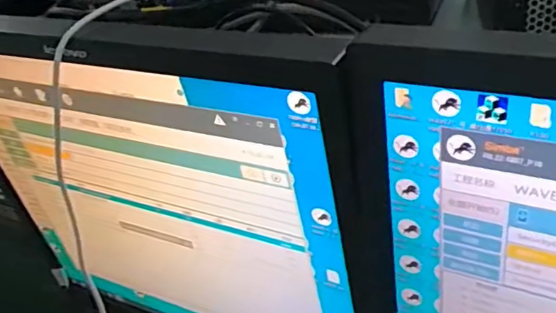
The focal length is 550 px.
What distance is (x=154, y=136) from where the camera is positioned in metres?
0.37

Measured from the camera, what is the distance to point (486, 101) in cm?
23.3

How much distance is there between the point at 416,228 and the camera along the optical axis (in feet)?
0.96

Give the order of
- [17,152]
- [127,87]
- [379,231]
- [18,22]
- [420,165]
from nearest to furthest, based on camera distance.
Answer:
[420,165] < [379,231] < [127,87] < [17,152] < [18,22]

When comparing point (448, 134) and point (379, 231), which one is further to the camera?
point (379, 231)

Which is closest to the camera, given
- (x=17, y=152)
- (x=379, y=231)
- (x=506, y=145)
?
(x=506, y=145)

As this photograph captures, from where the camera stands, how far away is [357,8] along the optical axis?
0.46 metres

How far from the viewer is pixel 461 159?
25.5 centimetres

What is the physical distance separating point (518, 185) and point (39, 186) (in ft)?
1.35

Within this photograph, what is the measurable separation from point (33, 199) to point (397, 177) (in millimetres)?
371

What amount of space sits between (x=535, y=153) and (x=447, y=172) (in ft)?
0.14

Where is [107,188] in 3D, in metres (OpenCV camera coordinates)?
(-0.133, 0.025, 0.442)

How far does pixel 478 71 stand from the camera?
0.758 ft

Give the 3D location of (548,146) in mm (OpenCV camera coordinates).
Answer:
(114, -4, 228)

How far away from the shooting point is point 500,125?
0.23 metres

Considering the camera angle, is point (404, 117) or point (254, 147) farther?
point (254, 147)

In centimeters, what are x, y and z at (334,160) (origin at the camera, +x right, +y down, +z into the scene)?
(3.0, 0.2, 29.1)

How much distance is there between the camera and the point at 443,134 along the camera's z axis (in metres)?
0.25

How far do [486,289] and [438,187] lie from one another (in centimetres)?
6.7

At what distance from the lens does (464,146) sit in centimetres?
25.1

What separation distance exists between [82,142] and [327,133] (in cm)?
20.6

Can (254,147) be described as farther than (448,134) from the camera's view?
Yes

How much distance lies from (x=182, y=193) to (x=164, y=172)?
0.069 ft
